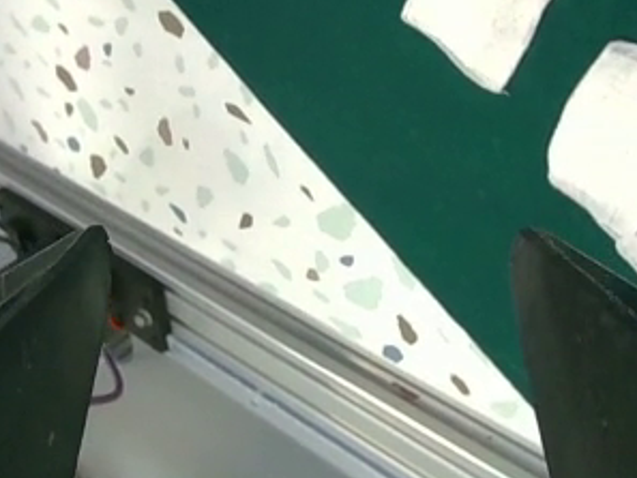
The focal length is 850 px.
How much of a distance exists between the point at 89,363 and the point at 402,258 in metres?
0.291

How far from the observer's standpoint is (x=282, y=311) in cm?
52.6

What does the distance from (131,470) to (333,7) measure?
0.647 m

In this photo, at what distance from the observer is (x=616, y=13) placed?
0.893ft

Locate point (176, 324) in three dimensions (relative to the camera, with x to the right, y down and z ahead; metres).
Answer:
(-0.103, 0.061, 0.627)

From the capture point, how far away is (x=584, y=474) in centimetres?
11.3

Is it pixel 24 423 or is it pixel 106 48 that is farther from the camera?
pixel 106 48

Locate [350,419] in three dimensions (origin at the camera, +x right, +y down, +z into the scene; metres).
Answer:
(0.020, 0.109, 0.535)

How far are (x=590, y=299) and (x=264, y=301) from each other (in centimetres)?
43.1

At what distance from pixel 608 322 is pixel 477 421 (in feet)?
1.204

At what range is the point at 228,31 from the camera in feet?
1.332

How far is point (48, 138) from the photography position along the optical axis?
607 mm

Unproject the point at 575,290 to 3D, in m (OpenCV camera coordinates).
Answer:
(0.035, 0.007, 0.116)

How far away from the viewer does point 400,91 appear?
1.166ft

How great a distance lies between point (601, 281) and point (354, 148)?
28.5cm

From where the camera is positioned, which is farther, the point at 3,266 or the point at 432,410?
the point at 3,266

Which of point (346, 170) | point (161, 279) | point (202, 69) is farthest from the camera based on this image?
point (161, 279)

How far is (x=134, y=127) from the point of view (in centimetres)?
52.2

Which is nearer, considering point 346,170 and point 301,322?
point 346,170

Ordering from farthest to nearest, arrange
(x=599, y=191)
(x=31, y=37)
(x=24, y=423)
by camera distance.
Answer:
1. (x=31, y=37)
2. (x=599, y=191)
3. (x=24, y=423)

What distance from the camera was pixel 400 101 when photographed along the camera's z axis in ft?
1.176

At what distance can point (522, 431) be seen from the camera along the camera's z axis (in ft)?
1.434
